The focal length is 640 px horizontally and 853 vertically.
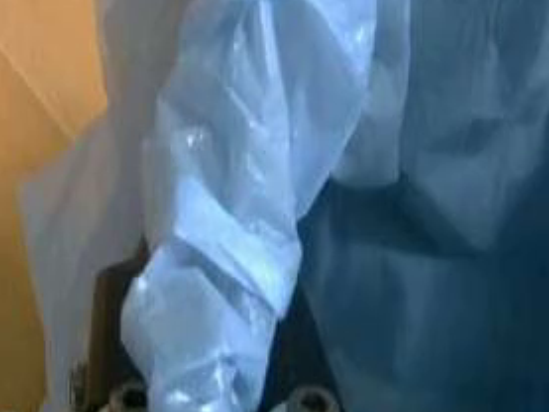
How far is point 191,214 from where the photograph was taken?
0.100 metres

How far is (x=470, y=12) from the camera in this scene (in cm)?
20.5

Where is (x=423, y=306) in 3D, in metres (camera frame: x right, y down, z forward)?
(0.052, 0.028, 0.247)

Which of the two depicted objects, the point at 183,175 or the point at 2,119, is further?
the point at 2,119

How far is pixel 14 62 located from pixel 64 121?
0.051 meters

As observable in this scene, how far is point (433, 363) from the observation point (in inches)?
9.87

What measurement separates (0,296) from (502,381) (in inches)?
10.80

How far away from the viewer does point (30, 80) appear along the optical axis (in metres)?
0.432

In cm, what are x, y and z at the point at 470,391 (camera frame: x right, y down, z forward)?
(7.0, 5.1, 25.1)

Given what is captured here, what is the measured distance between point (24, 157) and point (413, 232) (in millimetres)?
274

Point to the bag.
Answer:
[240,345]

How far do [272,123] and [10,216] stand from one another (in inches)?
13.02

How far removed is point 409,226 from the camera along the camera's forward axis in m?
0.240

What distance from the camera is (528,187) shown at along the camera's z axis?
0.226m

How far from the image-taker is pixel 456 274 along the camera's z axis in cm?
24.3

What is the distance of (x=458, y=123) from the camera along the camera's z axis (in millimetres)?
220
